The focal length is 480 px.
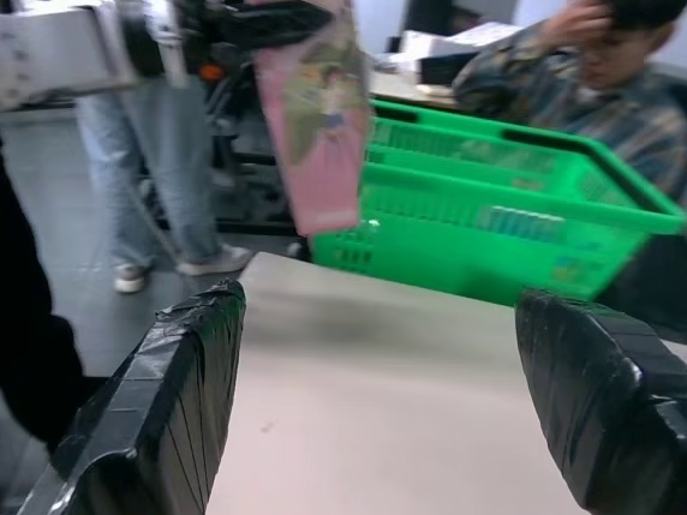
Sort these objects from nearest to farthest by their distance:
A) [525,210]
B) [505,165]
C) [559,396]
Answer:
[559,396], [525,210], [505,165]

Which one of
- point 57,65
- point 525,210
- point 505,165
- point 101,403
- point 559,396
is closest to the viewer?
point 101,403

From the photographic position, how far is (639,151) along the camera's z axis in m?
0.967

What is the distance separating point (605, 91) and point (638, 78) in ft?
0.217

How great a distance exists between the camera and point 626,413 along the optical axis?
2.52 inches

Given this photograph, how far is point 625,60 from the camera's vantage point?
0.893 meters

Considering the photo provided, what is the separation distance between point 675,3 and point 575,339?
103.8cm

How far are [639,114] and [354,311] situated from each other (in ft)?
2.675

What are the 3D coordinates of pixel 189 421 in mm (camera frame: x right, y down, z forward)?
(-22, 24, 67)

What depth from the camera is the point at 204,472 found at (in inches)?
2.91

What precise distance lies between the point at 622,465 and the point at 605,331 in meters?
0.019

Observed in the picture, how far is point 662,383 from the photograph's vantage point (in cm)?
6.2

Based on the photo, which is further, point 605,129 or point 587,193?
point 605,129

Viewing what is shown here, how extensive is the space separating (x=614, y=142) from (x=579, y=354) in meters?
1.057

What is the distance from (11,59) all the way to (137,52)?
74mm

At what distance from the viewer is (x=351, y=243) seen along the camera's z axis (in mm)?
582

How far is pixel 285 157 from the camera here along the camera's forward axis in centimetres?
37.7

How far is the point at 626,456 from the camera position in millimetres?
64

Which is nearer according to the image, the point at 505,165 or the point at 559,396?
the point at 559,396

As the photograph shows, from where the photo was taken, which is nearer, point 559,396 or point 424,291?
point 559,396

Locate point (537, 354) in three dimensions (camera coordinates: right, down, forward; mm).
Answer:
(37, 19, 92)

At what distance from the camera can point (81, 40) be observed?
0.296 metres

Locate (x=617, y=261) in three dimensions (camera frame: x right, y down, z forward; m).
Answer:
(0.302, 0.004, 0.527)
